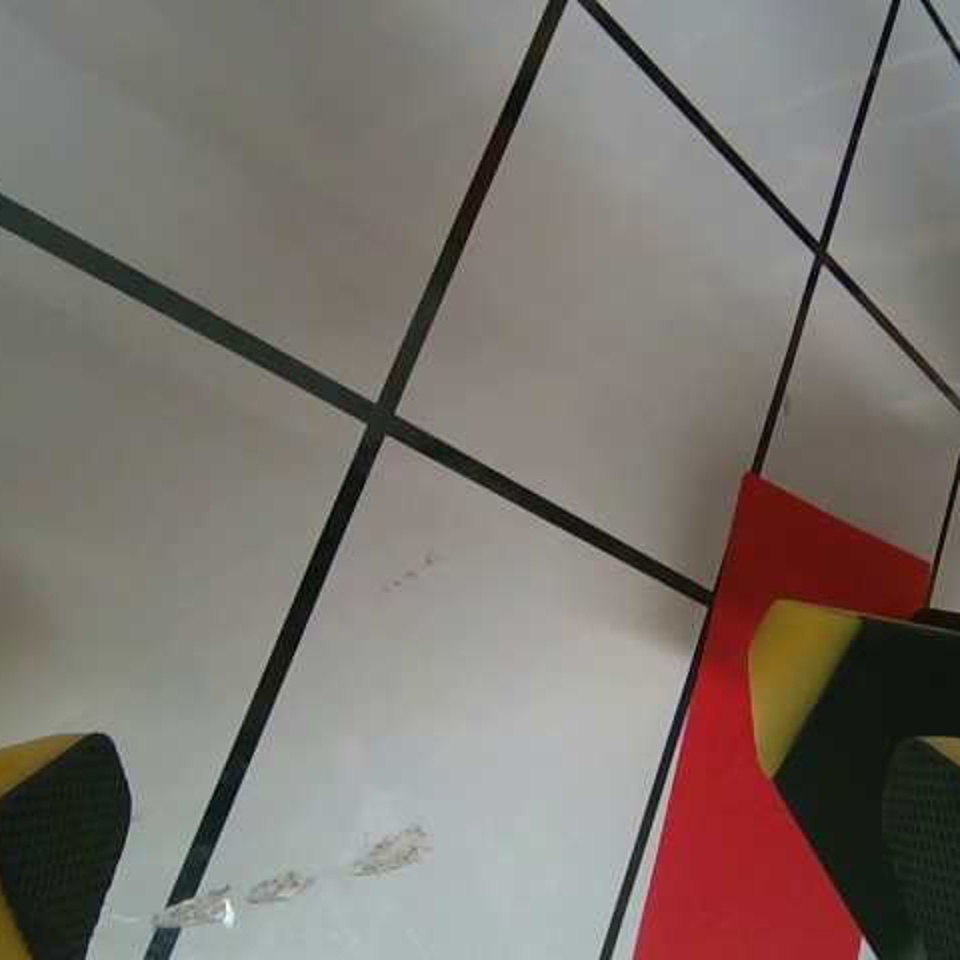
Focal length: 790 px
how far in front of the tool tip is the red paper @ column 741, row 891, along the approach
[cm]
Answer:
6.6 cm.
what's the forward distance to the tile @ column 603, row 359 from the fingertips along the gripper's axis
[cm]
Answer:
9.4 cm.
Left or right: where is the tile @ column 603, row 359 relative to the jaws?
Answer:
Right.
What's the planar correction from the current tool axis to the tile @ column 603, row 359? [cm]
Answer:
Right 2.1 cm and up 2.1 cm.
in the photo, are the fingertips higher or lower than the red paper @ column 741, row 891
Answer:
Higher.
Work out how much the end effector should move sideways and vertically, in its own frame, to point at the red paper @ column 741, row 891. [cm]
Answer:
Right 6.2 cm and down 11.2 cm.
